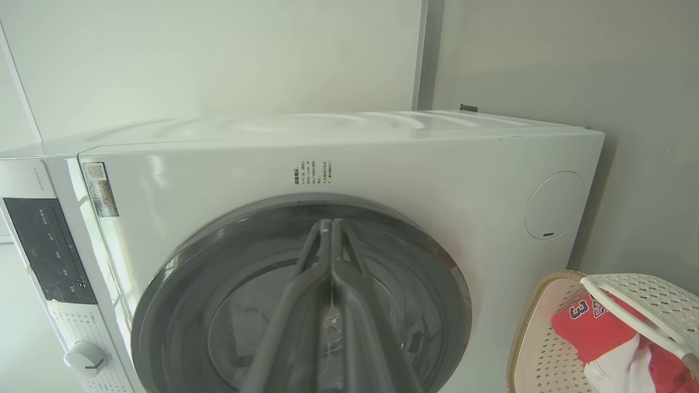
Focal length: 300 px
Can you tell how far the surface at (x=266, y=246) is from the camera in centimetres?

37.5 centimetres

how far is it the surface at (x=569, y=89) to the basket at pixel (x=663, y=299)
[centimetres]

36.0 centimetres

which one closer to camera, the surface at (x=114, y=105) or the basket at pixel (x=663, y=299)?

the basket at pixel (x=663, y=299)

